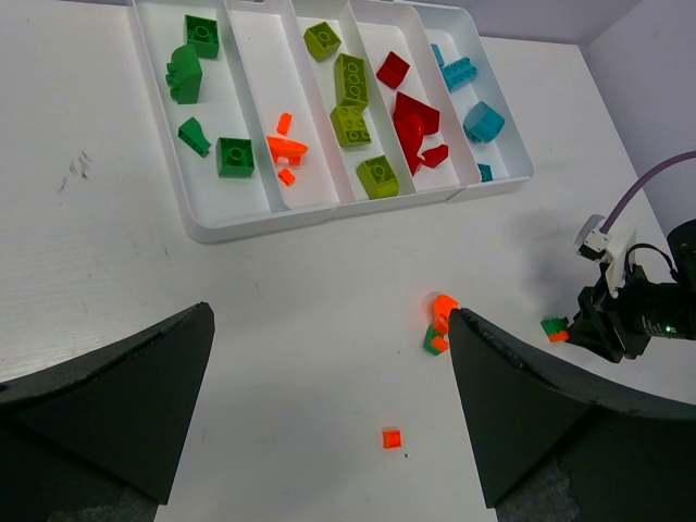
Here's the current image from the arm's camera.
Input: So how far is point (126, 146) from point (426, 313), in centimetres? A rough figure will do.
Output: 35
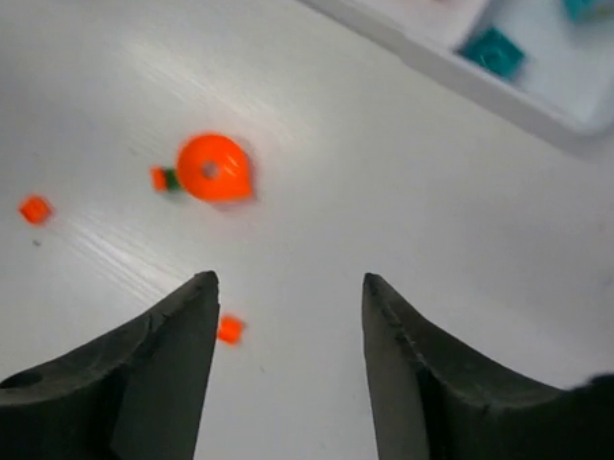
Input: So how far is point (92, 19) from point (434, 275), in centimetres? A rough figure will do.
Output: 29
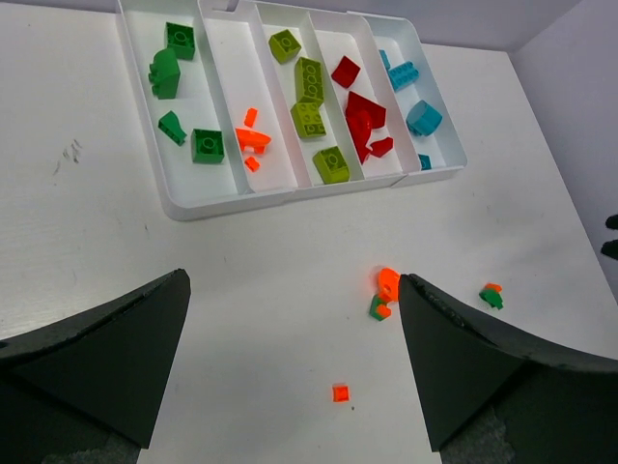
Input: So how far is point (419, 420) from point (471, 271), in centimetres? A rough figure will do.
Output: 24
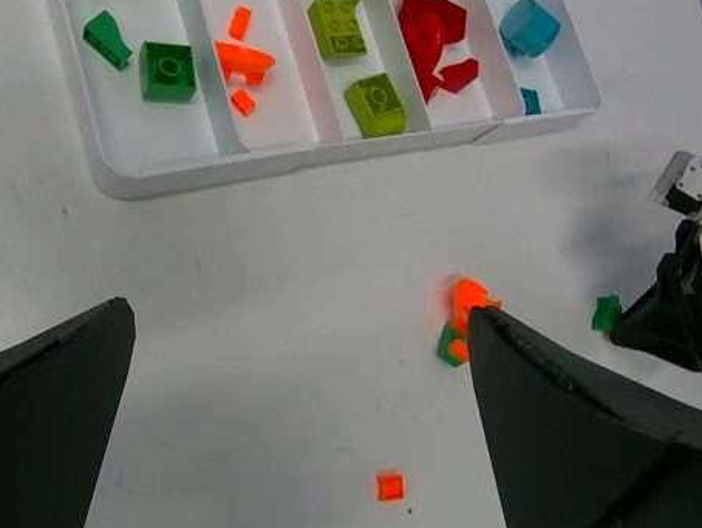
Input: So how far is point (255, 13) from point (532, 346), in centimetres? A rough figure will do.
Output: 40
